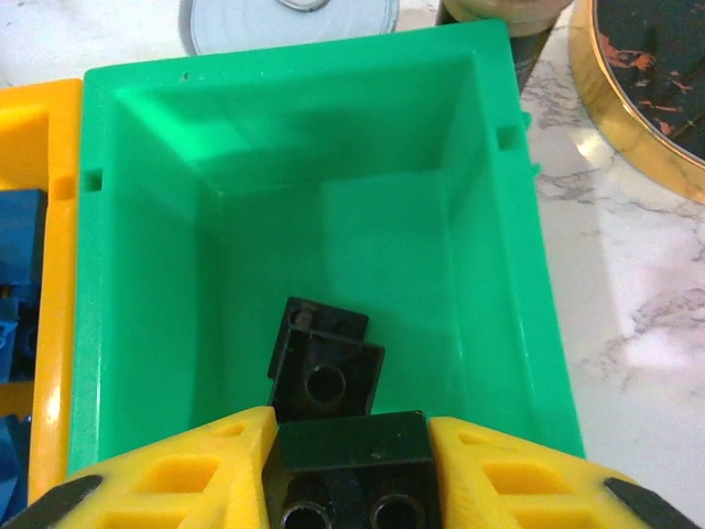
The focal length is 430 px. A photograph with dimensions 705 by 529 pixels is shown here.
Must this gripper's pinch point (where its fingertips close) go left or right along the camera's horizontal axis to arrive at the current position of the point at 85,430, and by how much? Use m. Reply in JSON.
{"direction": "left", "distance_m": 0.065}

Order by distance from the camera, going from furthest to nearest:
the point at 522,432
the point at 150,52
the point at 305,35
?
1. the point at 150,52
2. the point at 305,35
3. the point at 522,432

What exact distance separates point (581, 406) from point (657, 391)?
0.03m

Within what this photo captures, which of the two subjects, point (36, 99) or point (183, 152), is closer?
point (36, 99)

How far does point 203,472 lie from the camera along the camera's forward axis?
0.231 feet

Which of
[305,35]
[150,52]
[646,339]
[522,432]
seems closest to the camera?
[522,432]

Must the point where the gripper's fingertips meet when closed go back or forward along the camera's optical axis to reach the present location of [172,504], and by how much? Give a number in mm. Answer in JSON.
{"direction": "back", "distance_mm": 35}

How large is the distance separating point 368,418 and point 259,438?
0.069 ft

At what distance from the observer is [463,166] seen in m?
0.14

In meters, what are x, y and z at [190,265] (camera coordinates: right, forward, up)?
(-0.058, 0.155, 0.001)

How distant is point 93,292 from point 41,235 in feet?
0.27

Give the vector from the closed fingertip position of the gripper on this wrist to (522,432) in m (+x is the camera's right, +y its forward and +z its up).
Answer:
(0.041, 0.013, -0.004)

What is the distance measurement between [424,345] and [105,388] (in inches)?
4.47

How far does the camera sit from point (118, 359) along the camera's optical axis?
0.11 metres

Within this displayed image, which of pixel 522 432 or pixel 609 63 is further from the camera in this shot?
pixel 609 63

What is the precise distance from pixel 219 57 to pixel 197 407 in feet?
0.38

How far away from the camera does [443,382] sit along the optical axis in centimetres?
17.2

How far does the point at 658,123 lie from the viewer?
0.17 meters

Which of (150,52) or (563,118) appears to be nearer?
(563,118)

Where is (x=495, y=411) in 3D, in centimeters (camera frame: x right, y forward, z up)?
(4.3, 13.0, -4.3)

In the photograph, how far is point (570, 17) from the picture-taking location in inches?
7.71

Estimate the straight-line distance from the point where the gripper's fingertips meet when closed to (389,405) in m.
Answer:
0.08

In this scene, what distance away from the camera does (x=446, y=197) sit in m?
0.18

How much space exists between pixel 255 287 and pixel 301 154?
0.06 metres

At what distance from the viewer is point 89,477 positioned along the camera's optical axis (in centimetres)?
6.4

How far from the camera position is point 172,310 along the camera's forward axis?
14.0cm

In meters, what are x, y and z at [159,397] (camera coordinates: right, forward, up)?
(-0.058, 0.129, -0.039)
